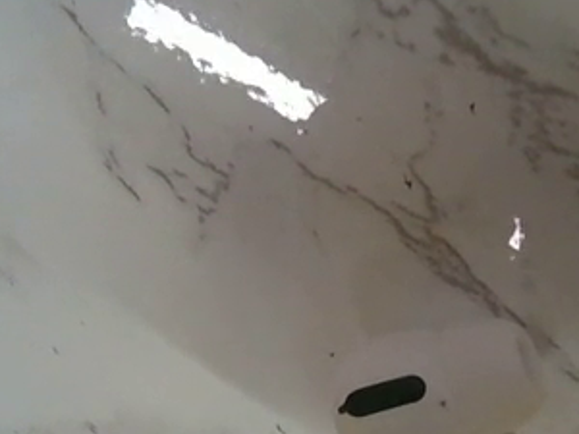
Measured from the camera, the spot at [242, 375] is 10cm away.
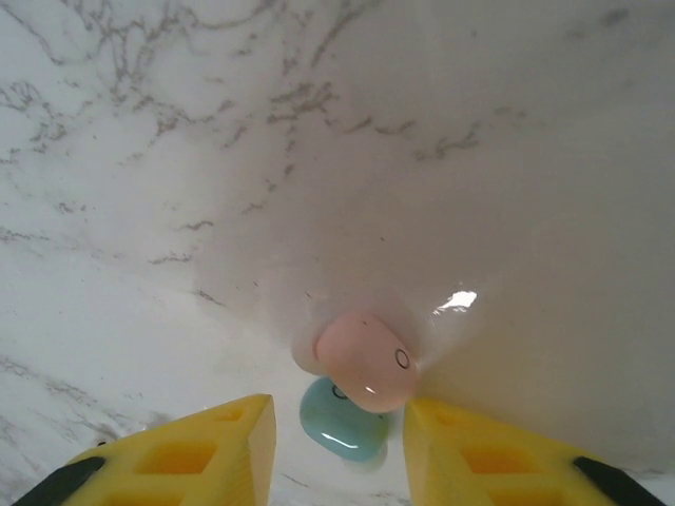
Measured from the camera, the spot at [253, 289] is 10cm away.
